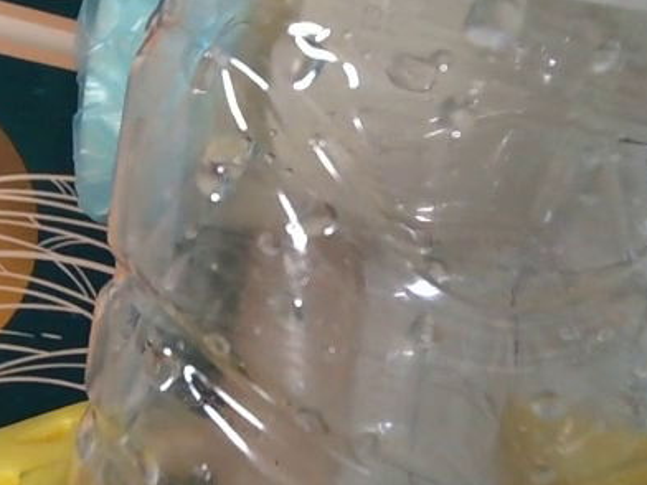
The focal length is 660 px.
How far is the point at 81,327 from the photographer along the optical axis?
0.57 metres

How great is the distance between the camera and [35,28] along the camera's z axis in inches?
20.84

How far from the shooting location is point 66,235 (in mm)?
555

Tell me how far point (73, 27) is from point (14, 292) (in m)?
0.23

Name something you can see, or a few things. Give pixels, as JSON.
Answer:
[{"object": "wet bottle wall", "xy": [434, 261]}]

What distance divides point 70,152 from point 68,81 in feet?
0.20

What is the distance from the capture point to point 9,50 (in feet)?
1.71

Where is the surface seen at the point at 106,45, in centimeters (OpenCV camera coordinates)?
(-15.3, -13.9, 44.7)

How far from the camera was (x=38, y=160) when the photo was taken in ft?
1.77

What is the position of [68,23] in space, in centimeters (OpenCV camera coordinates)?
(-22.0, -18.8, 54.2)

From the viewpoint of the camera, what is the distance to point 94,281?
0.57 meters

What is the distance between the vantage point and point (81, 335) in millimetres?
568

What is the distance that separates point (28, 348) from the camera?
0.55 m
